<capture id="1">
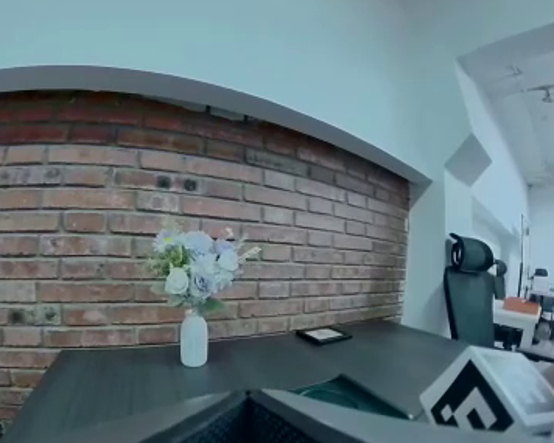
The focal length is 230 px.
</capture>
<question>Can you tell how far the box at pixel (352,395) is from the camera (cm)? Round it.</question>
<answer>28</answer>
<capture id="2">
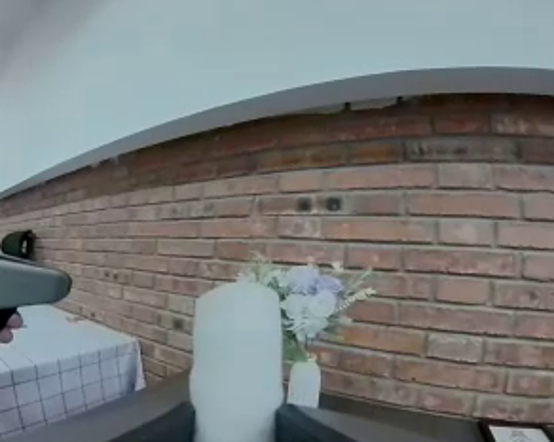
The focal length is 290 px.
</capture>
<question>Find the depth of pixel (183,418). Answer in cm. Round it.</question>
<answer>8</answer>
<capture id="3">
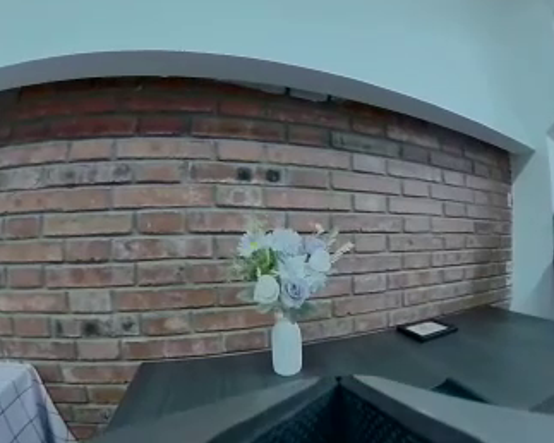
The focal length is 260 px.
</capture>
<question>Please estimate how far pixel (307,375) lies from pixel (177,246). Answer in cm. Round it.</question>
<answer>40</answer>
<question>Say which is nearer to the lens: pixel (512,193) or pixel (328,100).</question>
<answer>pixel (328,100)</answer>
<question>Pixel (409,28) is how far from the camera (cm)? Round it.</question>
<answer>60</answer>
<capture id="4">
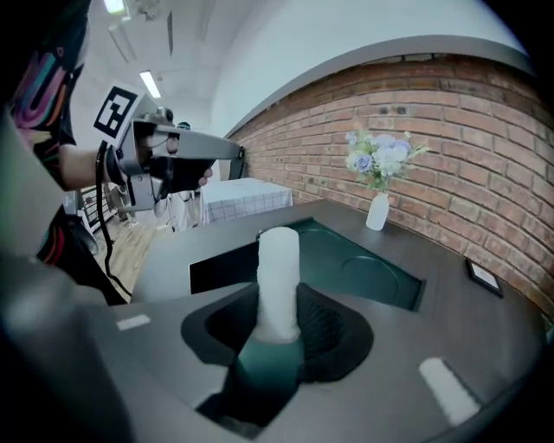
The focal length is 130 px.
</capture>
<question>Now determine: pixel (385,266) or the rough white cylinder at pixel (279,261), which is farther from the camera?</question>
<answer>pixel (385,266)</answer>
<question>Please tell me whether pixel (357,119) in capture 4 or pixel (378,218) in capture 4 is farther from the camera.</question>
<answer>pixel (357,119) in capture 4</answer>
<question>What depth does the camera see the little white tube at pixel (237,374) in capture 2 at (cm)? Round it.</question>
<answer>9</answer>
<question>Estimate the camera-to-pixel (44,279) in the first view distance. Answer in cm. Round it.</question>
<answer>38</answer>
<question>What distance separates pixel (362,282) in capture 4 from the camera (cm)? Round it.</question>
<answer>13</answer>
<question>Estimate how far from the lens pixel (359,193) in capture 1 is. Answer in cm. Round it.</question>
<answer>96</answer>
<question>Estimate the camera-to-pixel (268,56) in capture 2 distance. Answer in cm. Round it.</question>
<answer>61</answer>
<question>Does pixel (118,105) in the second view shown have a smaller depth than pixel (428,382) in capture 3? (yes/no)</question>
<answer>No.</answer>
